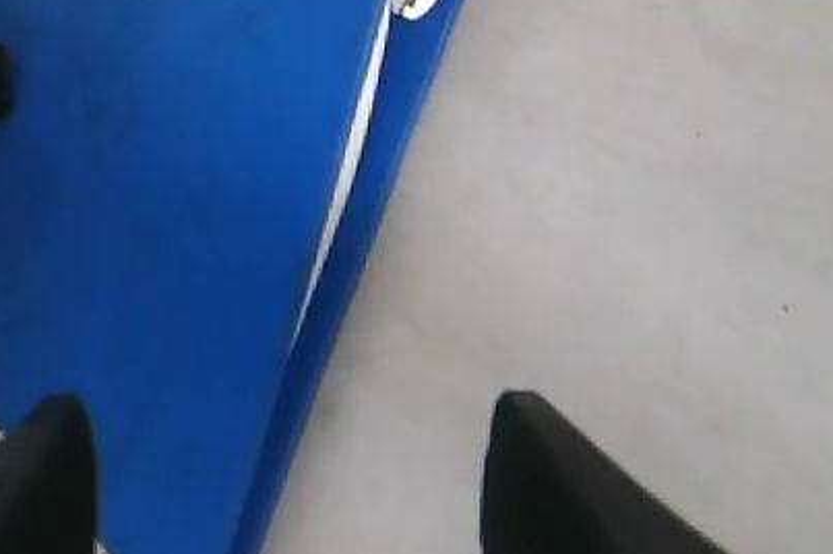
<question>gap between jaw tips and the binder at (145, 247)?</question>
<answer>roughly 110 mm</answer>
